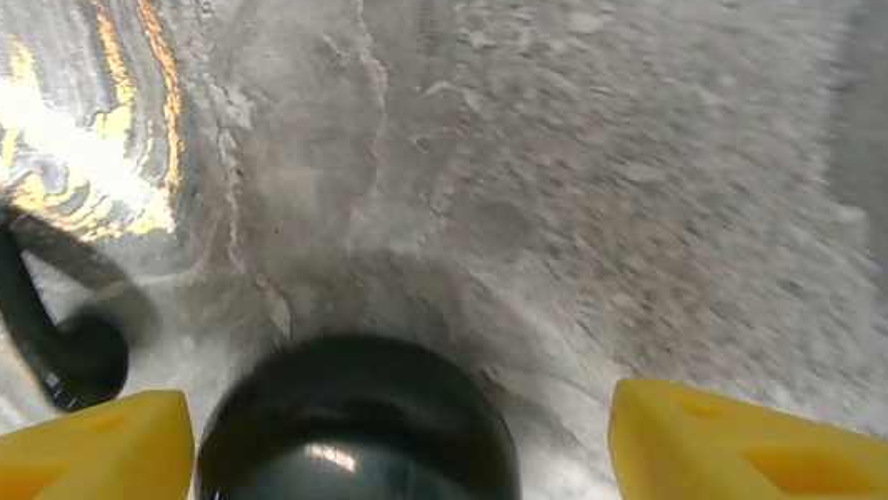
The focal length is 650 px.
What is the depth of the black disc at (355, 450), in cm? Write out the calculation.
Physical span ≈ 4.6 cm
Edge pixels: (200, 450), (513, 450)
Span in the image = 513 - 200 = 313 px
Depth = focal length * physical span / span in the image = 650 * 4.6 / 313 = 9.6 cm
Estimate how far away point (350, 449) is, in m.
0.09
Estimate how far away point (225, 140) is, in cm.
9.4
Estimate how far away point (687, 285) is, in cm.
9.6
